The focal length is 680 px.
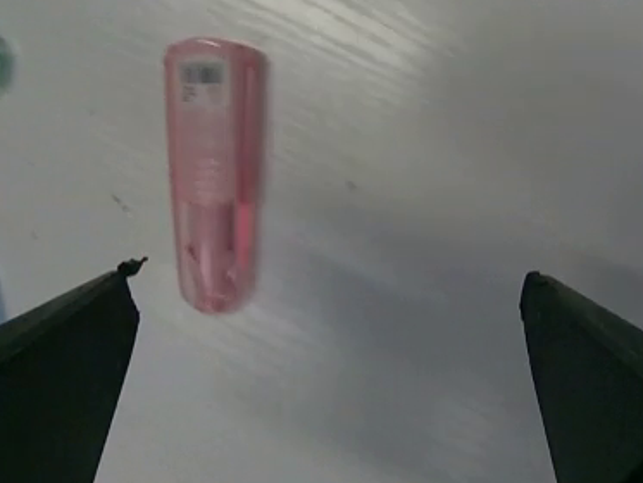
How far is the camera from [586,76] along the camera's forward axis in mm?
187

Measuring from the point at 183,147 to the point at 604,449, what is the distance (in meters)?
0.147

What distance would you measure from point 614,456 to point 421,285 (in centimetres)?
11.5

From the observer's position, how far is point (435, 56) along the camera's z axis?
19.4 cm

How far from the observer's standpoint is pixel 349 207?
0.689 ft

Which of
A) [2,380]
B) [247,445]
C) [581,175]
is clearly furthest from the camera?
[247,445]

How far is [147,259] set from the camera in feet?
0.748

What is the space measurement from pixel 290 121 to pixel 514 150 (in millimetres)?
68

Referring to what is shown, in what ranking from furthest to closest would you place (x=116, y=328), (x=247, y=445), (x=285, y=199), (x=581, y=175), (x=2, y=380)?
(x=247, y=445) > (x=285, y=199) > (x=581, y=175) > (x=116, y=328) > (x=2, y=380)

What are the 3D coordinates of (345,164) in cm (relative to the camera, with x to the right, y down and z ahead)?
(0.8, -2.4, 20.7)

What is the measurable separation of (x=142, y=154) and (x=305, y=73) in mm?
60

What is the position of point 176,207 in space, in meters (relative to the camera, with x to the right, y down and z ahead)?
(-0.046, -0.011, 0.216)

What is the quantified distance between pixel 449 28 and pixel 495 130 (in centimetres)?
3.3

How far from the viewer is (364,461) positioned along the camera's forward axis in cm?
22.9

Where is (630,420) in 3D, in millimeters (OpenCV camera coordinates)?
(42, 24, 91)

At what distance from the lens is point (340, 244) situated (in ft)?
0.700

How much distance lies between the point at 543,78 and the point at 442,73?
0.029 m

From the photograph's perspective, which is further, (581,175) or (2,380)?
(581,175)

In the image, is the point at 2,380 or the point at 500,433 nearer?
the point at 2,380

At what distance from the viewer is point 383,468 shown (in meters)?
0.228

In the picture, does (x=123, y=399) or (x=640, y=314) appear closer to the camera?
(x=640, y=314)

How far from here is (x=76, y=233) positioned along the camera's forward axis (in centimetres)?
23.1

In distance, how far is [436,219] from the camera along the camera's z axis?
20.5cm
